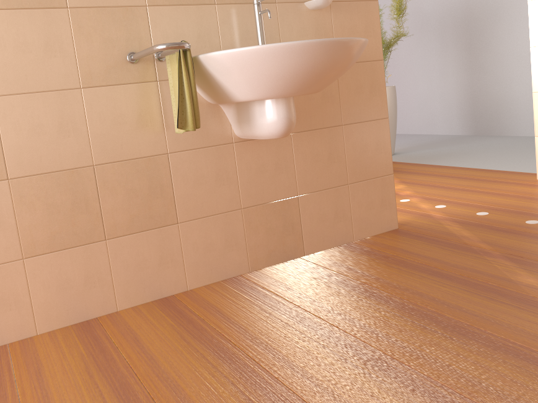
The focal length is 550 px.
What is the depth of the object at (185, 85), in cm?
187.4
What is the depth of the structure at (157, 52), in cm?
183.2
